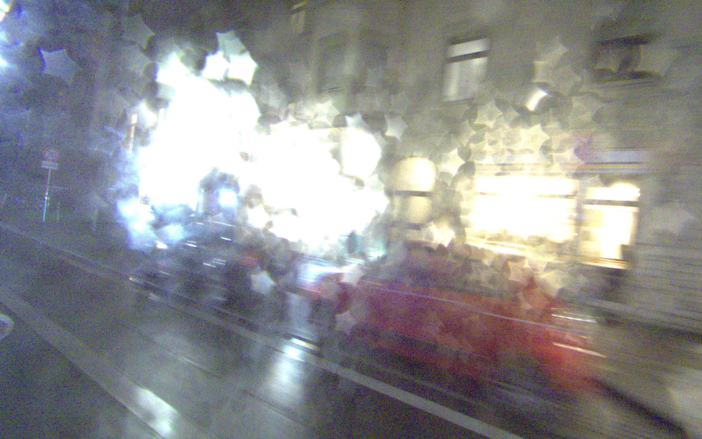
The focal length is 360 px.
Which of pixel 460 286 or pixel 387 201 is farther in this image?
pixel 387 201

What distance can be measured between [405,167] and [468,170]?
86.8 inches

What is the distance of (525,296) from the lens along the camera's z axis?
3.53 metres

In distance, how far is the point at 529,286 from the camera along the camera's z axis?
11.6 ft

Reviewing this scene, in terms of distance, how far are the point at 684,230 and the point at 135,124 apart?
97.4ft

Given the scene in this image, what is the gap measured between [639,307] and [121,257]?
509 inches

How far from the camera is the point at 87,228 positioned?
557 inches

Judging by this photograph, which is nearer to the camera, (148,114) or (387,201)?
(387,201)

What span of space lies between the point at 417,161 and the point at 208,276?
7.25 metres

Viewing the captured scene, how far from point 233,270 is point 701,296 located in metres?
8.95

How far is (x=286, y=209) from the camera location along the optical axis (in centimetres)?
1456

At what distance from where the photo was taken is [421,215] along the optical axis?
44.6 ft

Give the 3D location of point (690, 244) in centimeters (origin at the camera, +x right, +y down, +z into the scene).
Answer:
(680, 30, 726)

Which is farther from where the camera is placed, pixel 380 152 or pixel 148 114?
pixel 148 114

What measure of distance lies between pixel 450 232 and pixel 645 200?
4.36m

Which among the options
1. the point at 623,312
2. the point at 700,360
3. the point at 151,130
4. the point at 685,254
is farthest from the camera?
the point at 151,130

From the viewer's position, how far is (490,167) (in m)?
9.71

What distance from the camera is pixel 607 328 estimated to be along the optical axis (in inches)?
289

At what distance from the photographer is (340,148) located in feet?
41.4

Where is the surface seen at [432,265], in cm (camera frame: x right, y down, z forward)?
(89, 39, 401)

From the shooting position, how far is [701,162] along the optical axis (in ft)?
23.8

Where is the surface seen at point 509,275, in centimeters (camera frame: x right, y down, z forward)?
(158, 45, 365)

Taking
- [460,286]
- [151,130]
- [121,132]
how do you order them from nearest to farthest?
[460,286] < [151,130] < [121,132]
